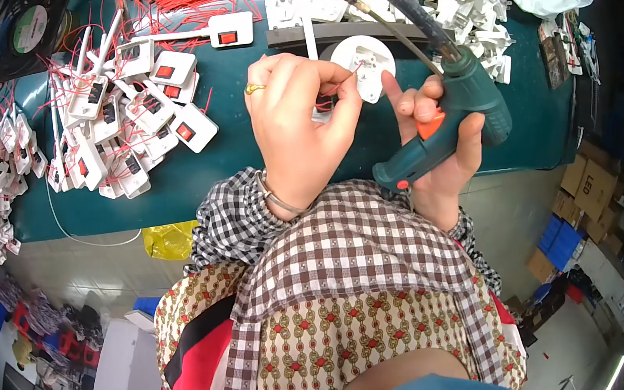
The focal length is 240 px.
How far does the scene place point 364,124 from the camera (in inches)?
11.92

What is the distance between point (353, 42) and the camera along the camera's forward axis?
0.18m

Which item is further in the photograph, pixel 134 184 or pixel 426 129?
pixel 134 184

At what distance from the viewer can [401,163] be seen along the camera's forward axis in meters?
0.21

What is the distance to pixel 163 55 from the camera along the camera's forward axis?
0.19 m

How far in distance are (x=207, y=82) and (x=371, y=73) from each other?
0.18 meters

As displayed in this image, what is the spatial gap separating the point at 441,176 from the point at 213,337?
25.6 centimetres

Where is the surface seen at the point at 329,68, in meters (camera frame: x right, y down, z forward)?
(0.013, -0.095, 0.164)

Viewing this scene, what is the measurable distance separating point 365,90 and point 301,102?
0.08 metres

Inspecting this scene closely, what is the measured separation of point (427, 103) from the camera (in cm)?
16.0

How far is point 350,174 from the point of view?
32.5 centimetres

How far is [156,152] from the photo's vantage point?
0.22 meters

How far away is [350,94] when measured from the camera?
0.18 metres

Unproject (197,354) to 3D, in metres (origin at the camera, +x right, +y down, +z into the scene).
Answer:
(-0.098, 0.136, 0.157)

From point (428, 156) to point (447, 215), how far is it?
98 millimetres

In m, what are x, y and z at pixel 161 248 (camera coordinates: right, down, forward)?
(-0.632, 0.223, 0.857)

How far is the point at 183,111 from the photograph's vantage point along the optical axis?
0.22 meters

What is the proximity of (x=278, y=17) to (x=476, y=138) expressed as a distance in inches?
8.94

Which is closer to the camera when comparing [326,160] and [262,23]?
[326,160]

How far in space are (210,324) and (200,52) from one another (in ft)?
0.94
